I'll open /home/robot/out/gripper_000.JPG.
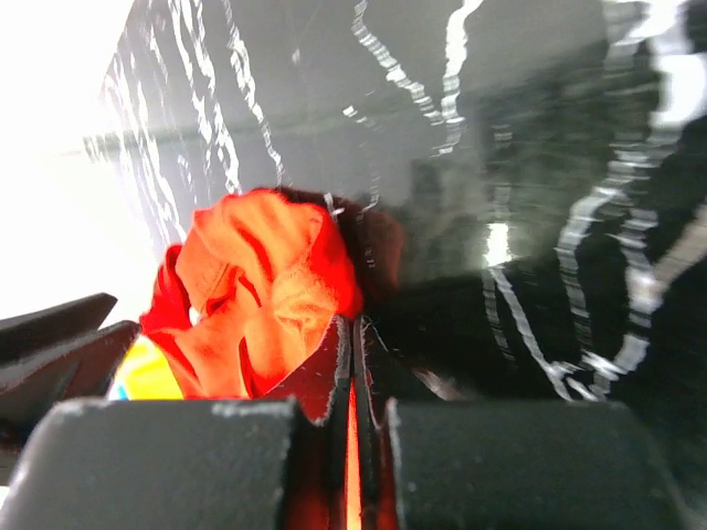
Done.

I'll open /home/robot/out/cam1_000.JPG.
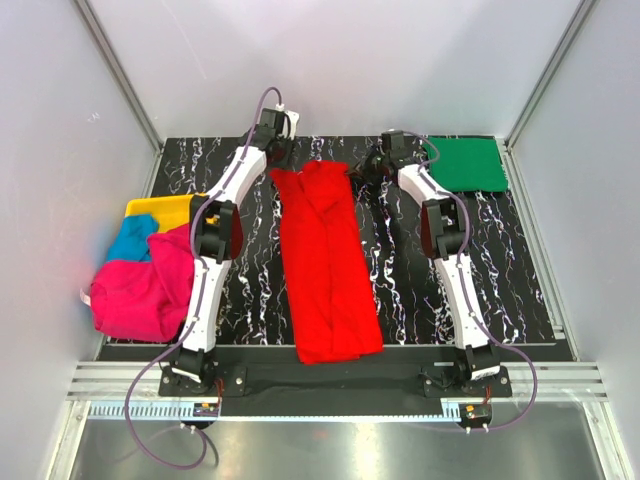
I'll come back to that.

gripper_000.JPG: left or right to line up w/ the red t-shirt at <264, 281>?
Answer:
left
